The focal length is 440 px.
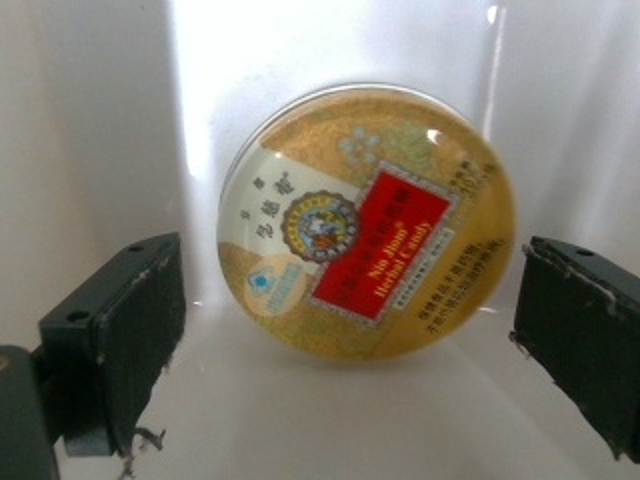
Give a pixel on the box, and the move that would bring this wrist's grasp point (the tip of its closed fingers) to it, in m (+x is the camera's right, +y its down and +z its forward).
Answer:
(7, 151), offset (-0.093, -0.031, 0.006)

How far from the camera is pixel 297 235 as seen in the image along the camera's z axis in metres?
0.099

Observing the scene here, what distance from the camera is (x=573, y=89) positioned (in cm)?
11.4

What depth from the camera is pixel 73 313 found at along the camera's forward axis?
65mm

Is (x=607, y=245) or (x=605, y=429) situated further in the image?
(x=607, y=245)

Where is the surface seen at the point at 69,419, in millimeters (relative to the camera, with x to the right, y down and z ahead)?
(-39, 28, 66)

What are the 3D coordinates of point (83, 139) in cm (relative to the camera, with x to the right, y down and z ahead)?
(-6.5, -2.8, 11.7)

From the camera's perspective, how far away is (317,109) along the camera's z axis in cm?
8.8

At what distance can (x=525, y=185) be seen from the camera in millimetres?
127

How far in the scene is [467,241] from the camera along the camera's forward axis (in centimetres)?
10.1

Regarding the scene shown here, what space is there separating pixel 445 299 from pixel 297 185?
0.047m

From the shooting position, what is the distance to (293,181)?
0.306 ft

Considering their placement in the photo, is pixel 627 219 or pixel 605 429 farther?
pixel 627 219

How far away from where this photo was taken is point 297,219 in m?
0.097

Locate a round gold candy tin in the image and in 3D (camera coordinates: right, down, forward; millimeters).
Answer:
(369, 223), at (11, -4, 98)

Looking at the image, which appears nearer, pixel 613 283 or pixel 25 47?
pixel 613 283

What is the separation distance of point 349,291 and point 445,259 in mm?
24

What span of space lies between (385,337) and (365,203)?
0.126 feet

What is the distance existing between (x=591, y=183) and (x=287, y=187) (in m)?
0.091
